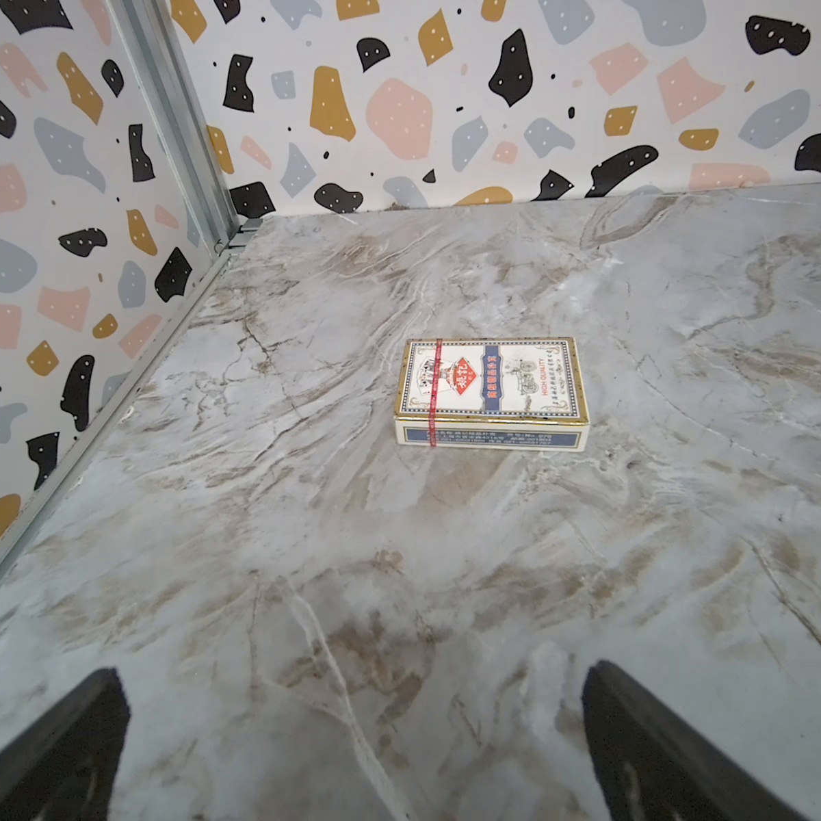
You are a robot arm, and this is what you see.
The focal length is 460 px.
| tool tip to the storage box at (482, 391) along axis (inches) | 6 |
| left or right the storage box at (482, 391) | right |
